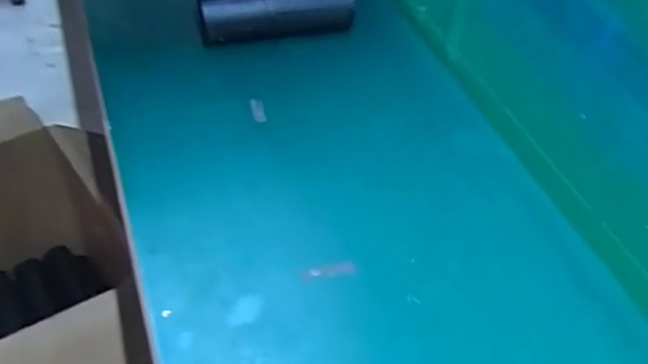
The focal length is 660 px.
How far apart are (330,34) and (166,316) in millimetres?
395

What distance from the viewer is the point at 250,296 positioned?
1.564 ft

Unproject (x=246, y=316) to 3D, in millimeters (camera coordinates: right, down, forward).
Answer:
(-55, 95, 465)

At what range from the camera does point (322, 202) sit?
68.0 centimetres

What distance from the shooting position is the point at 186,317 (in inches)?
18.46

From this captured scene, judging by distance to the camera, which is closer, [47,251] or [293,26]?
[293,26]

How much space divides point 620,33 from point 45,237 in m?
1.483

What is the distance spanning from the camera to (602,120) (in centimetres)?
186.3

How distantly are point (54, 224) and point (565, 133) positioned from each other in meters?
1.422

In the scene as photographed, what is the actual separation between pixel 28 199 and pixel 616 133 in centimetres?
153.7

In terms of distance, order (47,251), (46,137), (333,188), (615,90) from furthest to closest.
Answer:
(615,90)
(47,251)
(46,137)
(333,188)

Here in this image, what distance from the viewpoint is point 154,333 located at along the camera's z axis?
1.473 ft

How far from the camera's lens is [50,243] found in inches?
49.36

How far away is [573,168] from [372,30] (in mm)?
1339

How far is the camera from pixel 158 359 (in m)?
0.436

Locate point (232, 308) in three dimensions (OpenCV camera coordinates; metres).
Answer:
(-0.065, 0.091, 0.471)

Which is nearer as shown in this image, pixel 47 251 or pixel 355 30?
pixel 355 30

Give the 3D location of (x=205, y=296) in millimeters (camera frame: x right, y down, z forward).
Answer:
(-87, 85, 487)

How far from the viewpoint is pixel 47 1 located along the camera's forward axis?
1891 millimetres

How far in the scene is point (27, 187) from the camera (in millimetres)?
1096

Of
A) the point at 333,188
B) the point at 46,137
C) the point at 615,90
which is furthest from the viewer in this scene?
the point at 615,90
